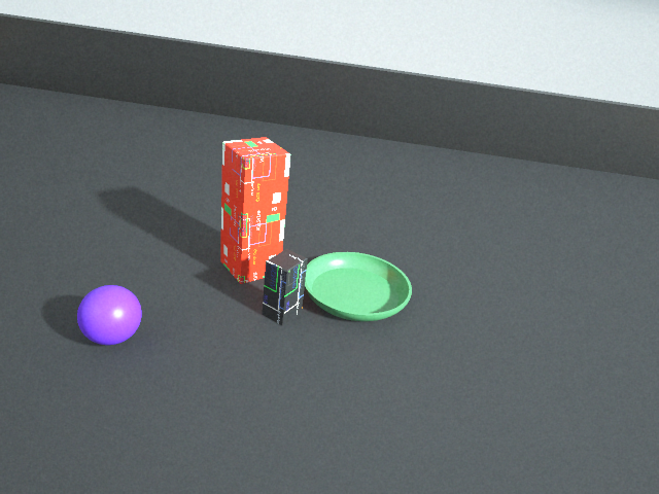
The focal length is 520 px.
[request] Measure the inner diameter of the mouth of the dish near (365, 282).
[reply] 9.1 cm.
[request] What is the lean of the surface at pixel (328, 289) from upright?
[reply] 90 degrees.
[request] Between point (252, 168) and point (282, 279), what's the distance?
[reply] 9.0 cm.
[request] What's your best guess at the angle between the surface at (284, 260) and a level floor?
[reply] 0 degrees.
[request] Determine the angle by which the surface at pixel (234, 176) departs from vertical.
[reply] 0 degrees.
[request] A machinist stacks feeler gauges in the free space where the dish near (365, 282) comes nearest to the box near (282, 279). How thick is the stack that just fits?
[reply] 0.8 cm.
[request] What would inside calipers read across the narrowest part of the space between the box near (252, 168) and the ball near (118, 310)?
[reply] 9.4 cm.
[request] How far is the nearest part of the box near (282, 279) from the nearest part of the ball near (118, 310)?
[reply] 9.1 cm.
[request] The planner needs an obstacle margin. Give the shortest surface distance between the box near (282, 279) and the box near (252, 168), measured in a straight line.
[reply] 3.6 cm.
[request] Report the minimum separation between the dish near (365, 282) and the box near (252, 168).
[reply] 2.3 cm.
